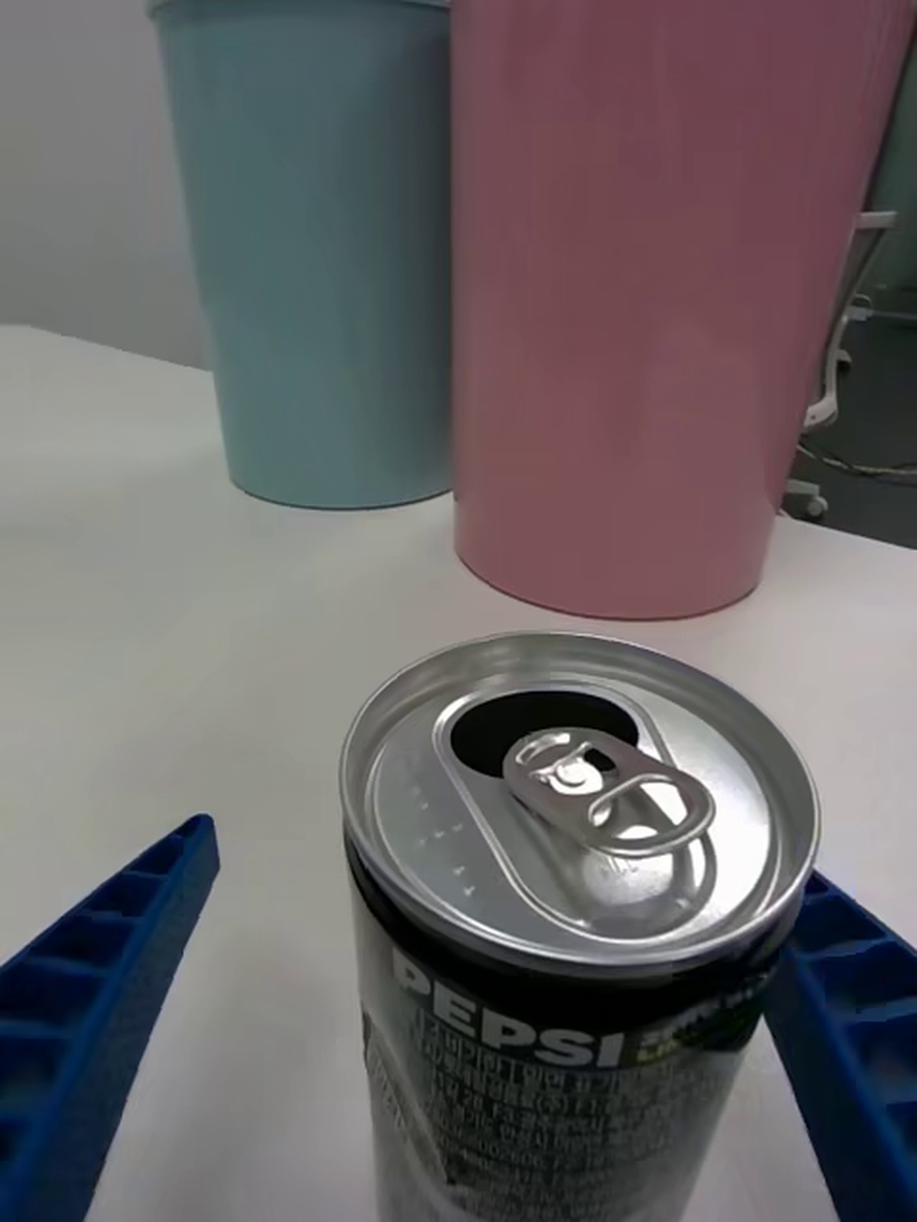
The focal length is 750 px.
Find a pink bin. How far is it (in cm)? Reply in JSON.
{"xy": [650, 256], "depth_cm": 23.8}
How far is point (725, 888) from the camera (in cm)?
7.2
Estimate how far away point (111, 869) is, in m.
0.197
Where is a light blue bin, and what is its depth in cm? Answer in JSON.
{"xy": [316, 176], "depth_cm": 32.1}
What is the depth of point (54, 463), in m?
0.461
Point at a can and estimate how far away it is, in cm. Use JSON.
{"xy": [568, 923], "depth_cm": 6.9}
